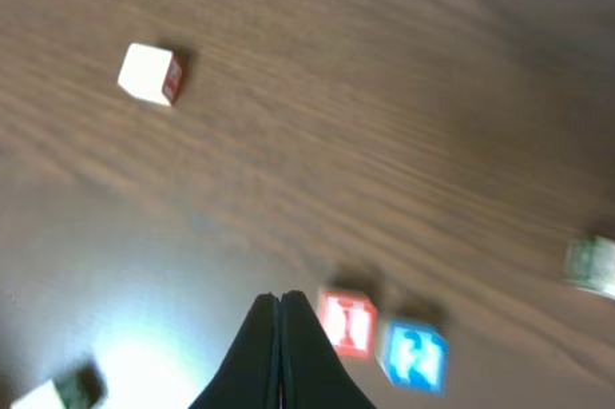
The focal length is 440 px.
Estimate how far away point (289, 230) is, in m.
0.298
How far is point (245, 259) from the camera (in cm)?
29.6
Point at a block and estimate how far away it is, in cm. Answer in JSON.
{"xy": [151, 70], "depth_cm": 29.1}
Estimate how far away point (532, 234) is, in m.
0.289
